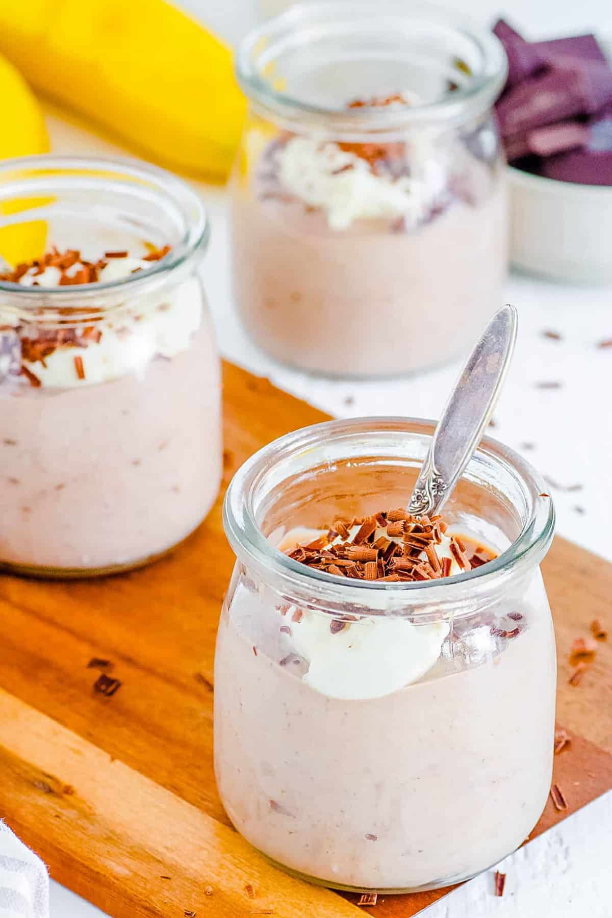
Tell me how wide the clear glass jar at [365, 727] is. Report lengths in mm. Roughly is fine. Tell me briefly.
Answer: Roughly 70 mm.
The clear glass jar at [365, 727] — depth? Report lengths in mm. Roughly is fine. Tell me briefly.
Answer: Maybe 396 mm.
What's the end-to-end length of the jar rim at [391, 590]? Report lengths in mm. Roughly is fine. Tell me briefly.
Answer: Looks like 69 mm.
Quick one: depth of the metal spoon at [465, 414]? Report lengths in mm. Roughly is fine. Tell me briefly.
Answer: 430 mm or so.
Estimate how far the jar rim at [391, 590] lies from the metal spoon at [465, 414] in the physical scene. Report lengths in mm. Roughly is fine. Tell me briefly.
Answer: It comes to 60 mm.
